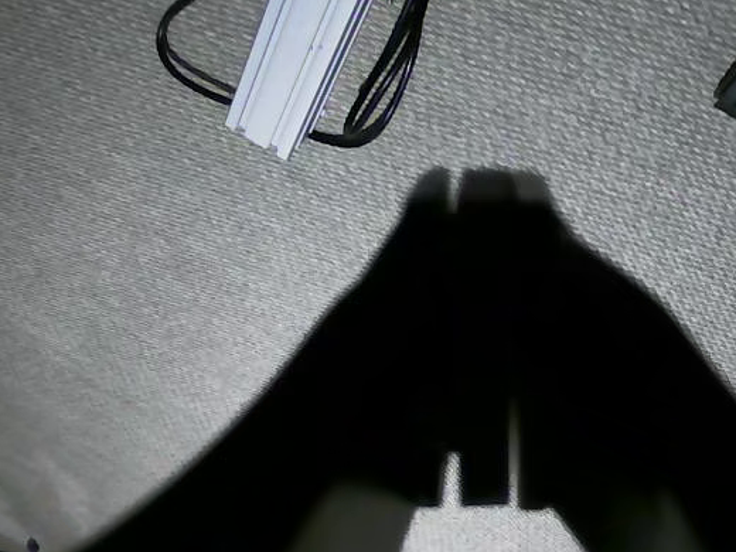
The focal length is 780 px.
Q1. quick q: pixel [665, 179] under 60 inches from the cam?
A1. Yes

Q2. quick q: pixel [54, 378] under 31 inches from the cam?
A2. No

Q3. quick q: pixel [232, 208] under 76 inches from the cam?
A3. Yes

